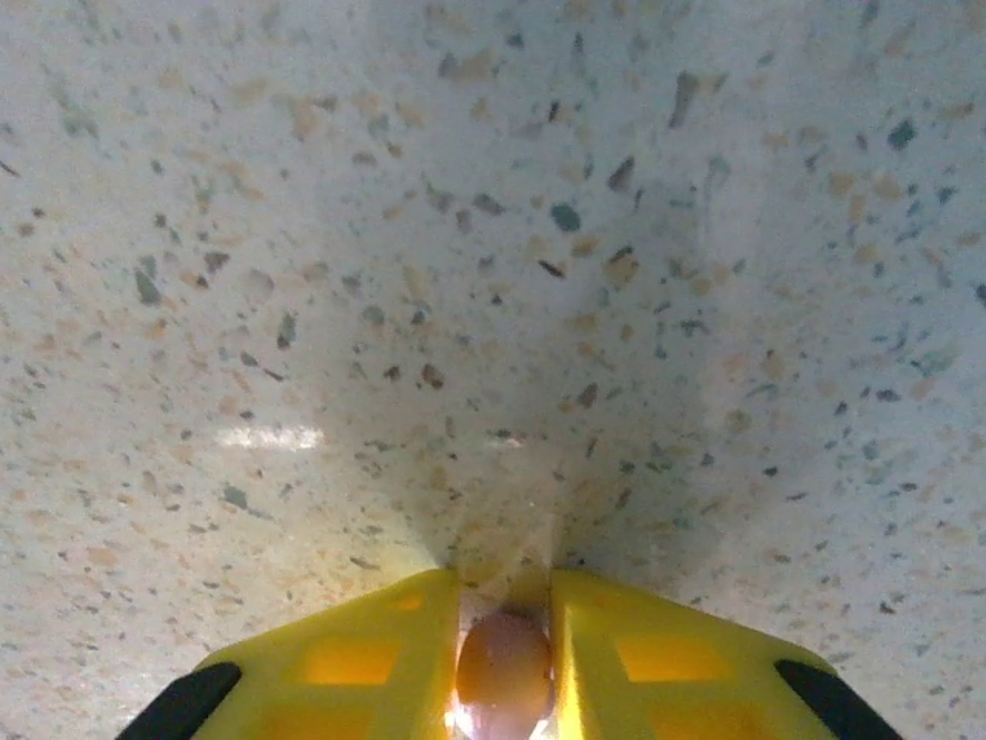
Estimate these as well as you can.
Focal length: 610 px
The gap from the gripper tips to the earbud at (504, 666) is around 0.9 centimeters.
